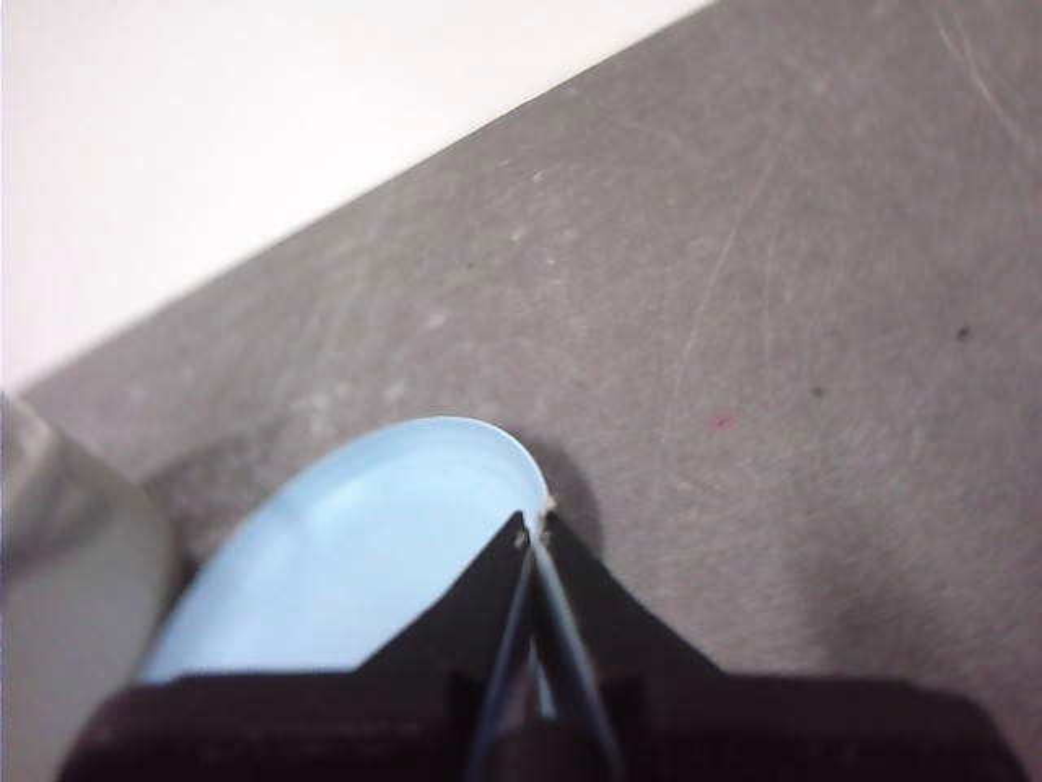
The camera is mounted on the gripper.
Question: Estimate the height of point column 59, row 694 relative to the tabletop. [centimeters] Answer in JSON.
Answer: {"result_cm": 5.2}

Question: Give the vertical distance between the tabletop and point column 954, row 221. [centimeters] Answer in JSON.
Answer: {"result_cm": 0.0}

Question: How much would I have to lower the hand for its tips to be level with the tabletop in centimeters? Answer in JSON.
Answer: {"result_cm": 11.4}

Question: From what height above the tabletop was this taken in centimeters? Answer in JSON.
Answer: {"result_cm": 20.7}

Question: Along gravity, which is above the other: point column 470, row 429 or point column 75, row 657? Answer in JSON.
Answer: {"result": "point column 75, row 657"}

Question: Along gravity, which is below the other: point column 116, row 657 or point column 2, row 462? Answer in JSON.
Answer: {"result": "point column 116, row 657"}

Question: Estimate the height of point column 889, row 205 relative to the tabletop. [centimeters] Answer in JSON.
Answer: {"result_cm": 0.0}

